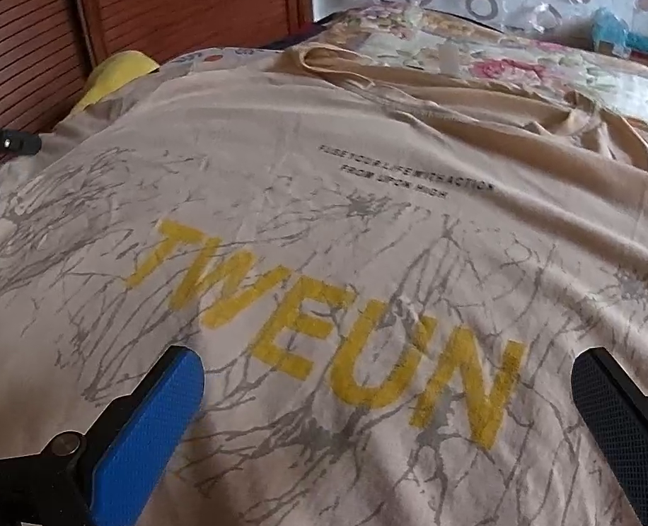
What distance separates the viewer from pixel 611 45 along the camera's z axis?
130.4cm

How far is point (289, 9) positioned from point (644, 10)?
1475 mm

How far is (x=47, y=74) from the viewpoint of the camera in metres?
0.674

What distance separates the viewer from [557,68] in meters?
1.008

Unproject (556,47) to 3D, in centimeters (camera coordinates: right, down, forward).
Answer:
(70.9, -67.0, 110.8)

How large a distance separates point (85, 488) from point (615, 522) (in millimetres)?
191

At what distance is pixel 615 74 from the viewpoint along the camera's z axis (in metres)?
0.979

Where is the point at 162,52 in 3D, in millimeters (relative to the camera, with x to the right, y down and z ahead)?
(-385, -464, 872)

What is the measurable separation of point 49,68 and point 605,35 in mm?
1873

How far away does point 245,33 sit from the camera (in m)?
1.078

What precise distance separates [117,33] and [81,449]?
925mm

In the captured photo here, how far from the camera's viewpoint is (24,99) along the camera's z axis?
25.60 inches

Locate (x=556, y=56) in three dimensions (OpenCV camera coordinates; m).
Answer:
(0.677, -0.612, 1.067)

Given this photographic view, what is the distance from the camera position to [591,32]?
1.455m

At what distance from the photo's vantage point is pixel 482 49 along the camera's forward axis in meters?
1.105

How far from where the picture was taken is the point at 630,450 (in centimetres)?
7.0
